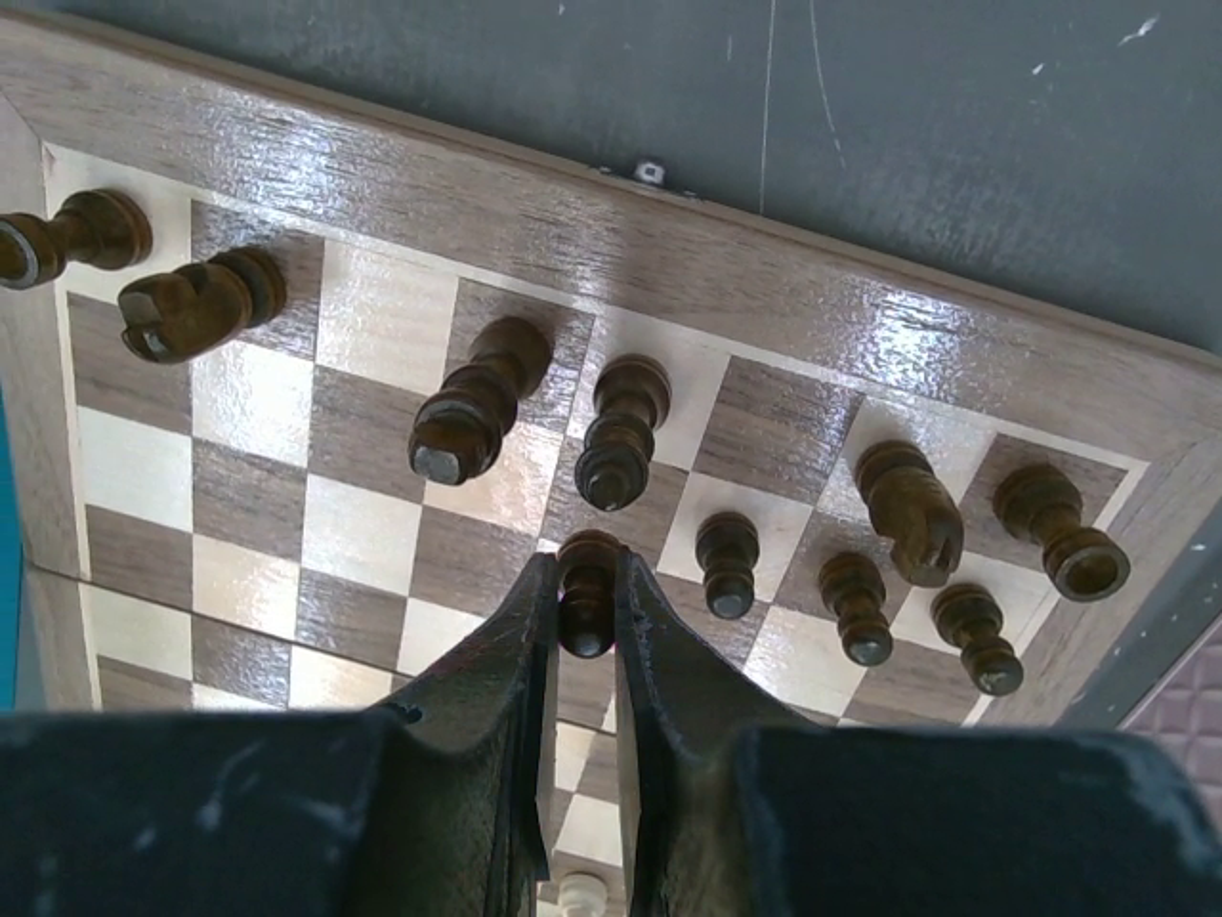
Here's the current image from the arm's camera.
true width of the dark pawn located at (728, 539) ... 1 cm
